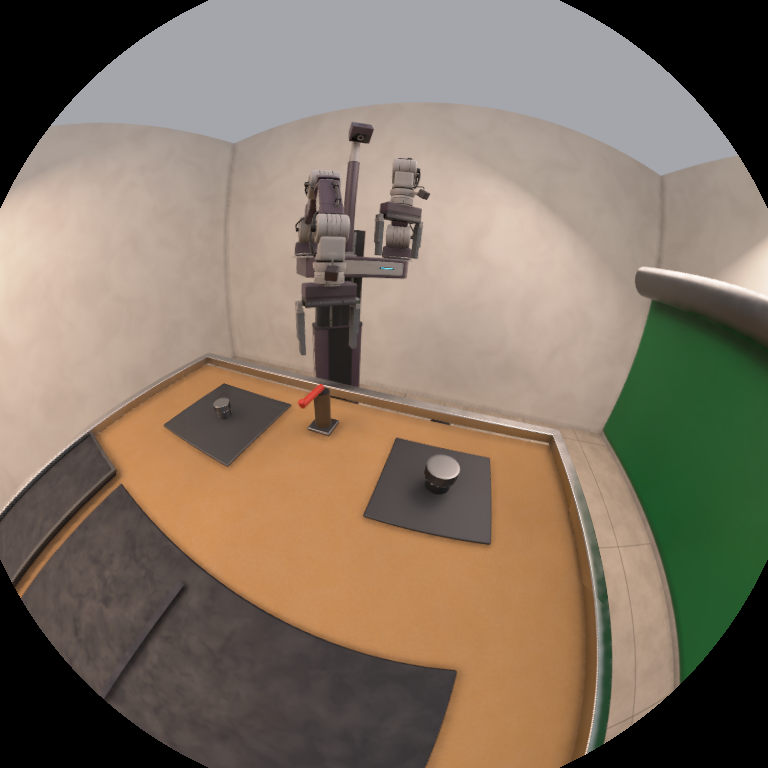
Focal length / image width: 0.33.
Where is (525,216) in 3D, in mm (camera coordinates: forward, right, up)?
(1467, 1103, 1306)

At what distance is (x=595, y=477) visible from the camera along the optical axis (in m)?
1.488

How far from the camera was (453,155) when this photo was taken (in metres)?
1.389

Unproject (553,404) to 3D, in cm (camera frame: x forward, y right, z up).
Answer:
(206.5, 162.8, -19.7)

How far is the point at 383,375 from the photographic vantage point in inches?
97.11

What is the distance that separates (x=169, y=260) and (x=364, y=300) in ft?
6.726

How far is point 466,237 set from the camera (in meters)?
1.699

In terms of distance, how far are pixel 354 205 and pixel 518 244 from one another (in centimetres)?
140.6

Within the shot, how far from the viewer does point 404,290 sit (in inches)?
80.46

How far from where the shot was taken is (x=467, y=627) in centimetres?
25.4

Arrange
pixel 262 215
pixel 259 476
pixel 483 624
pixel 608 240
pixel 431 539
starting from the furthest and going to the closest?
1. pixel 262 215
2. pixel 608 240
3. pixel 259 476
4. pixel 431 539
5. pixel 483 624

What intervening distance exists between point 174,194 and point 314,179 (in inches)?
95.74

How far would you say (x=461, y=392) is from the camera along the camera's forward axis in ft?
7.566

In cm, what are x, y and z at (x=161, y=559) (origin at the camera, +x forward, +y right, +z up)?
(25.6, -40.9, -32.2)

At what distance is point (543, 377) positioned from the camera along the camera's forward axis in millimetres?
1995

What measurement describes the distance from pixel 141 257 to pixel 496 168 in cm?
311.3

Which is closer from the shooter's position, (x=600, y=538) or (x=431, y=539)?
(x=431, y=539)

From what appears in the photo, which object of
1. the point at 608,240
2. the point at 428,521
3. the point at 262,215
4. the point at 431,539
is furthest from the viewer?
the point at 262,215

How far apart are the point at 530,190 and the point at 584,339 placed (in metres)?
1.332

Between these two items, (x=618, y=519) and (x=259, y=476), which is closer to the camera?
(x=259, y=476)

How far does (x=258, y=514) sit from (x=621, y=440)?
41.71 inches

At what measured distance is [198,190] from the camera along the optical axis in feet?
5.228

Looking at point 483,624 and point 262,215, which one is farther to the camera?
point 262,215
